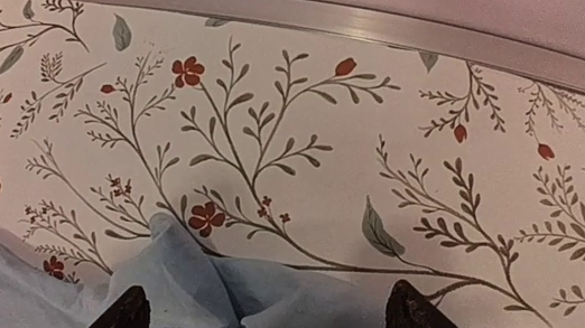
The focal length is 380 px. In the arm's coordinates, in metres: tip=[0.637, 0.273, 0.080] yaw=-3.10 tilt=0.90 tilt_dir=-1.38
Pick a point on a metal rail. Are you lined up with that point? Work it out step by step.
Metal rail: at (351, 20)
Where the gripper would land if it went straight down: (292, 295)
Gap right in the image ≈ 0.036 m
Gap up in the image ≈ 0.127 m
Image right, in the arm's axes = (cos(yaw), sin(yaw)) = (cos(-3.10), sin(-3.10)) = (-0.999, -0.042)
Image up, in the arm's axes = (-sin(yaw), cos(yaw)) = (0.042, -0.999)
Move = gap right * image right + gap up * image up = 0.036 * (-0.999, -0.042) + 0.127 * (0.042, -0.999) = (-0.031, -0.128) m
New position = tip + move = (0.637, 0.273) + (-0.031, -0.128) = (0.606, 0.145) m
Distance to move = sqrt((-0.031)^2 + (-0.128)^2) = 0.132 m
Lined up (within 0.02 m)? 0.132 >= 0.02, so no
